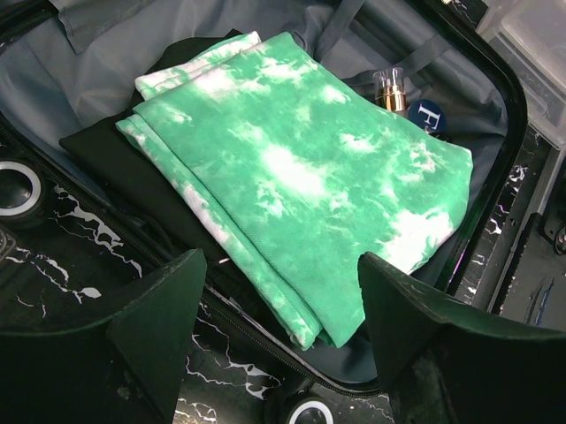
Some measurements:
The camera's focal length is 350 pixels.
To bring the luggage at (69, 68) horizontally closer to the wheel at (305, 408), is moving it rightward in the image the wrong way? No.
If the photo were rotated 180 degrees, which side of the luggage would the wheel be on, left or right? Left.
